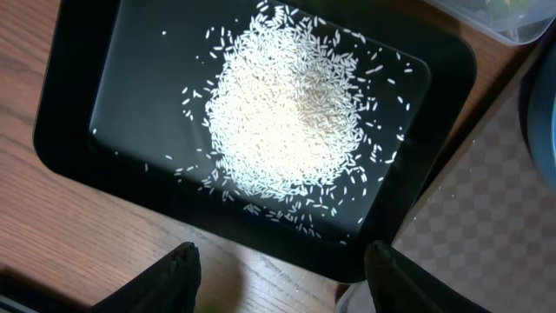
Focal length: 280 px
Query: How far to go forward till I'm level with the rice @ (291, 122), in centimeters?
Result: Something like 14.1 cm.
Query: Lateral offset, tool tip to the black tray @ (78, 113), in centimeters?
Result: 16.1 cm left, more or less.
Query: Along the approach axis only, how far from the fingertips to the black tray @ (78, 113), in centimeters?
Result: About 14.6 cm along the axis.
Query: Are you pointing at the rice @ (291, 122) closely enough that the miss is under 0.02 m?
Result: Yep
